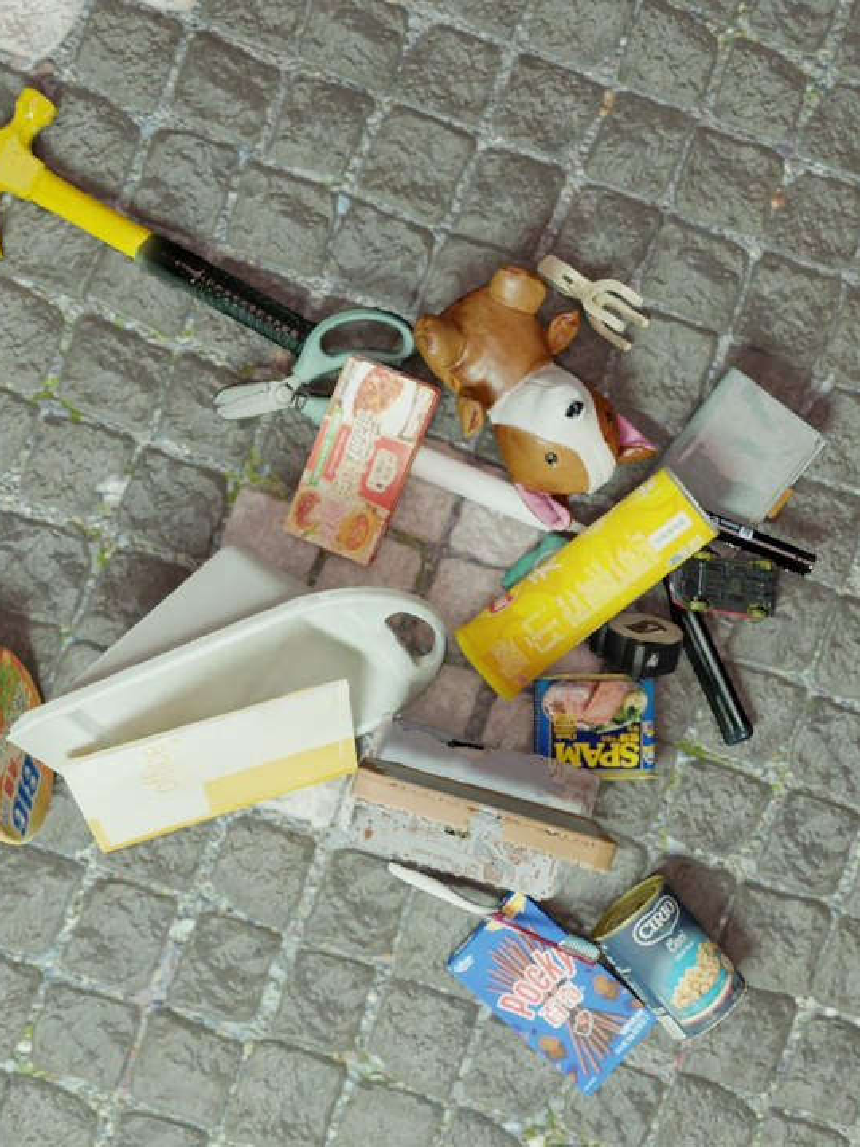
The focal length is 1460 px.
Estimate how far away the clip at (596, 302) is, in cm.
120.6
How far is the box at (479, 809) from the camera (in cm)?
105.4
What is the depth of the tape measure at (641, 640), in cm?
117.4
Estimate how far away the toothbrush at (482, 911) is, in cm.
115.7
